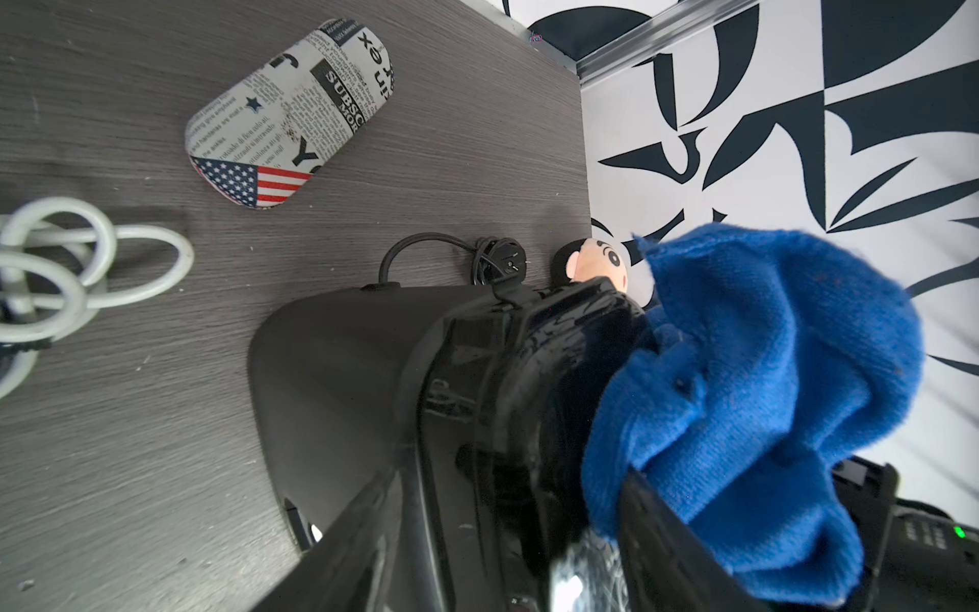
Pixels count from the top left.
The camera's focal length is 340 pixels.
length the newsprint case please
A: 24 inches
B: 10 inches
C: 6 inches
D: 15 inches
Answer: C
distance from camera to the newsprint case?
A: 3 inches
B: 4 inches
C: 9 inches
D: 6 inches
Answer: C
